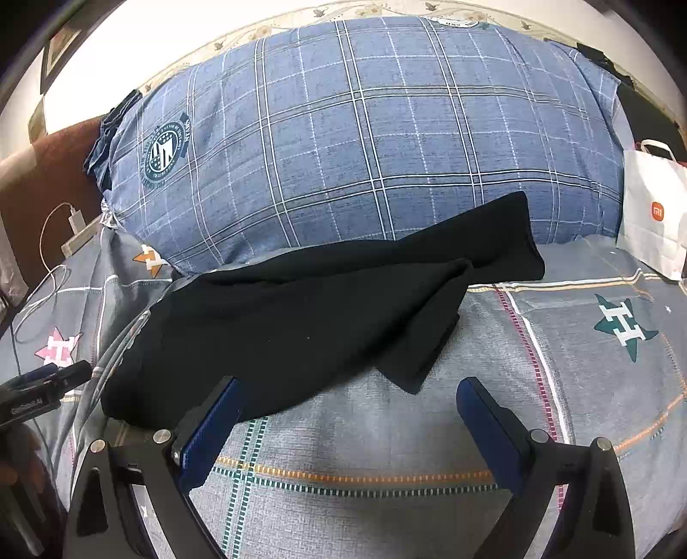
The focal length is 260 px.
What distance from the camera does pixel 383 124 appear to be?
335 millimetres

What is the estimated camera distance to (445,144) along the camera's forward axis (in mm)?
333

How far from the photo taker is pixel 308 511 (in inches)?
5.15

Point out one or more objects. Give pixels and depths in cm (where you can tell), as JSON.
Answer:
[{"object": "white paper bag", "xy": [652, 214]}, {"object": "pants", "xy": [300, 326], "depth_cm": 22.5}, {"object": "large blue plaid pillow", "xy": [365, 142], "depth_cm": 34.9}]

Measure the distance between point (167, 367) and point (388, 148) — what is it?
411mm

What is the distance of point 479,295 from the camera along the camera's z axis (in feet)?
0.842

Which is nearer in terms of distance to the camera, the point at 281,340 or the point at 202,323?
the point at 281,340

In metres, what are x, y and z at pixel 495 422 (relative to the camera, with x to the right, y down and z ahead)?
(0.054, 0.042, 0.077)

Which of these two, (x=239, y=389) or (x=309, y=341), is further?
(x=309, y=341)

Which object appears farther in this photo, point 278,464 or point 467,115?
point 467,115

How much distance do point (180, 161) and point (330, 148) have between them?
0.964ft

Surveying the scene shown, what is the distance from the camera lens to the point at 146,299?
398 mm

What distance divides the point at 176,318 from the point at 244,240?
18.8 cm

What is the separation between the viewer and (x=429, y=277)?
0.559ft

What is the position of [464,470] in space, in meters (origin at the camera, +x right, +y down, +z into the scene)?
(0.077, 0.108, 0.135)

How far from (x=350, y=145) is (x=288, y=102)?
135 millimetres

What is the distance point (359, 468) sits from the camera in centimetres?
15.1

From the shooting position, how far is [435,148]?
338 millimetres
